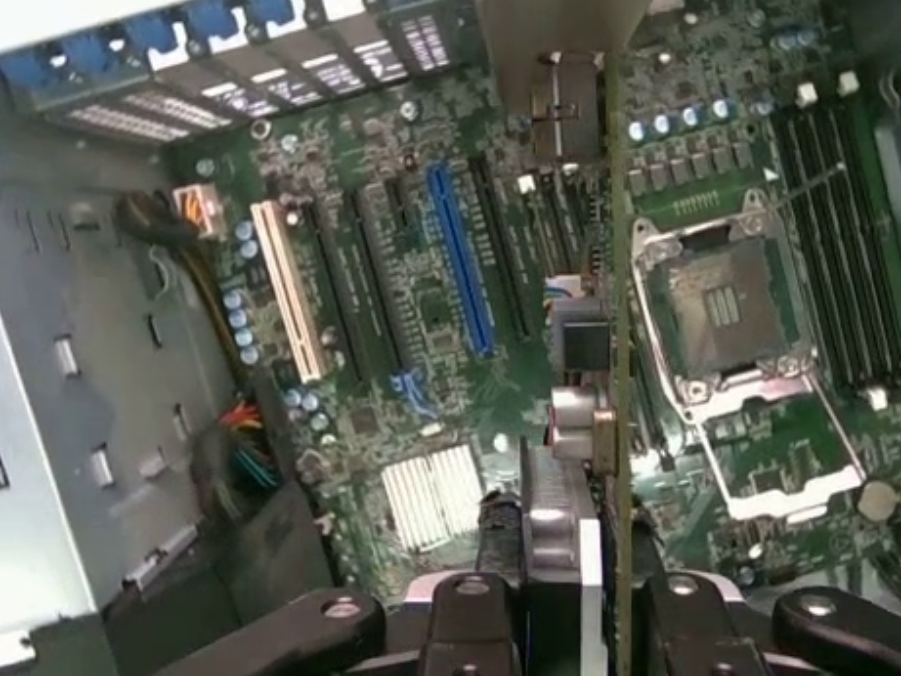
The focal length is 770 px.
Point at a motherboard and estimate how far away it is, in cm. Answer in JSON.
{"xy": [395, 243], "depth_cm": 36.6}
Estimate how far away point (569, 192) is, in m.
0.36
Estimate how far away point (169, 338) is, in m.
0.32
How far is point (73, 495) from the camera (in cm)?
23.4
